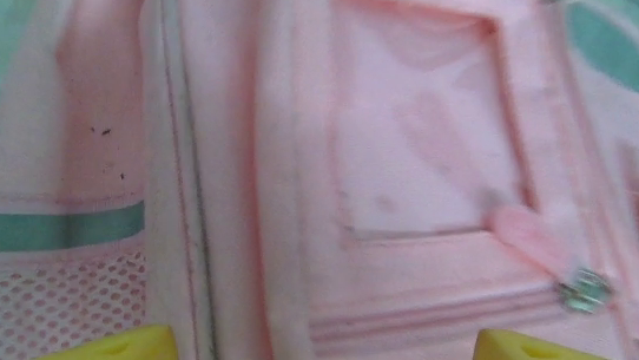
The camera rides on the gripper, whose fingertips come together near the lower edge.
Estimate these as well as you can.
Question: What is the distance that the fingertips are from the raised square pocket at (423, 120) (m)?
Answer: approx. 0.086m

